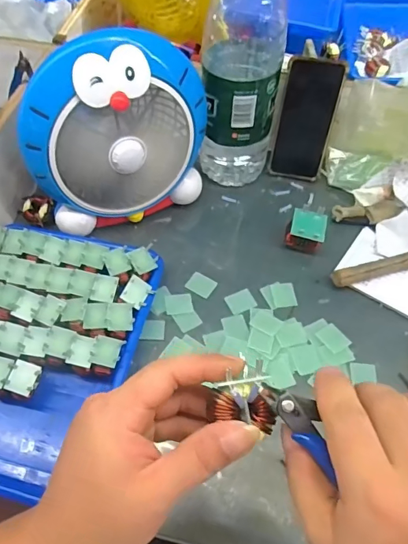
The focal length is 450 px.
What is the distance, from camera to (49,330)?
0.510m

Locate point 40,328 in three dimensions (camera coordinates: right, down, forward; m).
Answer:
(-0.193, 0.066, 0.513)

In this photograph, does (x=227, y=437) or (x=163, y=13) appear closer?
(x=227, y=437)

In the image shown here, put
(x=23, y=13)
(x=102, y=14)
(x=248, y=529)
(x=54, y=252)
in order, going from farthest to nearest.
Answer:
(x=102, y=14) > (x=23, y=13) > (x=54, y=252) > (x=248, y=529)

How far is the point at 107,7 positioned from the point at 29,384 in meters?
0.746

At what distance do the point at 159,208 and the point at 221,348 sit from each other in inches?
9.60

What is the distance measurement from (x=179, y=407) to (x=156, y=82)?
394mm

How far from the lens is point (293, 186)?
72.1 cm

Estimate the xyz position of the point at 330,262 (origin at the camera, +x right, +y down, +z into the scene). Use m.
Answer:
(0.174, -0.012, 0.631)

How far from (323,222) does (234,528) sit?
1.303 feet

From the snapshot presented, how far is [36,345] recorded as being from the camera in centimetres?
51.0

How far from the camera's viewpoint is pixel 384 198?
26.32 inches

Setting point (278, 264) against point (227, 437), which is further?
point (278, 264)

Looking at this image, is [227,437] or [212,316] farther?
[212,316]

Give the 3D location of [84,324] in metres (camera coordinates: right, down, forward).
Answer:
(-0.142, 0.062, 0.521)

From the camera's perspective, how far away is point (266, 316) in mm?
582

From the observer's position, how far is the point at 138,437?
243mm

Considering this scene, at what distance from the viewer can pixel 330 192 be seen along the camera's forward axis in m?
0.722

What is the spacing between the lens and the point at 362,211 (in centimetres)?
66.3

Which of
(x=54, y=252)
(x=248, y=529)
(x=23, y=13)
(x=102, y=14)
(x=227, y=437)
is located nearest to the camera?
(x=227, y=437)

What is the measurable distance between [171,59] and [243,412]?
430mm

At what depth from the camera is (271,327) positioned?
56.8 centimetres

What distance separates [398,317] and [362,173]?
0.230 metres
